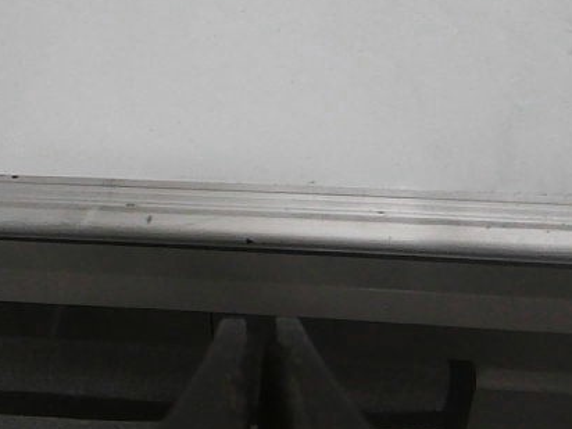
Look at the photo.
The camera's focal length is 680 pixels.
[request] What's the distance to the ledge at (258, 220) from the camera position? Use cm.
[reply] 22.6 cm
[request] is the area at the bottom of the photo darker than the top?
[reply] Yes, much darker.
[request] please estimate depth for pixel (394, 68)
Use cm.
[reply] 22.2 cm
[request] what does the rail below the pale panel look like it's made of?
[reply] It looks like bare metal, probably aluminium.
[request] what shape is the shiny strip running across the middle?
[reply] It's a long, straight, narrow bar.
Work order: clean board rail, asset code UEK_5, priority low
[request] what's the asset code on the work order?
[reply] The asset code is UEK_5.
